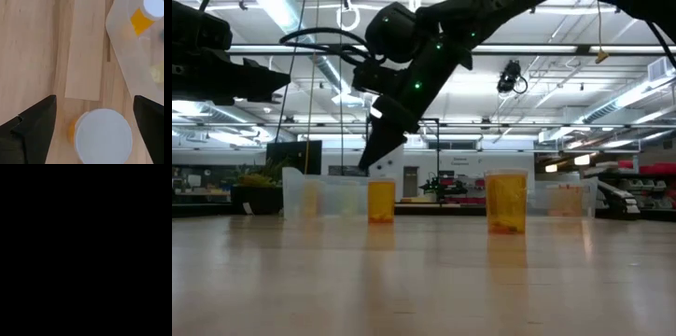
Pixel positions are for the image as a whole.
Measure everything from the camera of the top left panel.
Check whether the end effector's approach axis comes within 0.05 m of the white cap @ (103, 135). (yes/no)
yes
